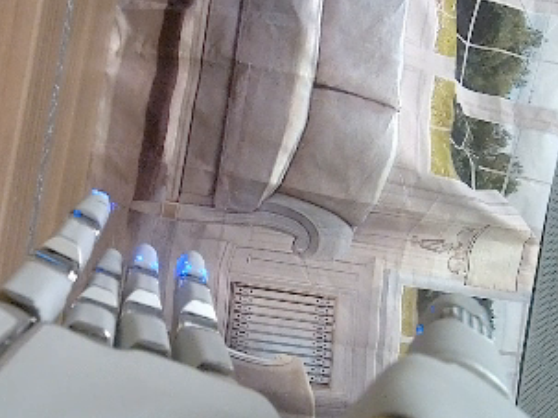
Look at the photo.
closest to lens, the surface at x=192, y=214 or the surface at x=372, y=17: the surface at x=192, y=214
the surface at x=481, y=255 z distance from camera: 813 millimetres
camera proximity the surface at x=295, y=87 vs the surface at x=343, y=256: the surface at x=295, y=87
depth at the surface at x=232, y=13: 626 millimetres
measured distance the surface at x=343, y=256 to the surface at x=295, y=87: 268 millimetres
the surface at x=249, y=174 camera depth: 607 millimetres
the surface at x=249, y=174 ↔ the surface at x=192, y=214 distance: 99 millimetres
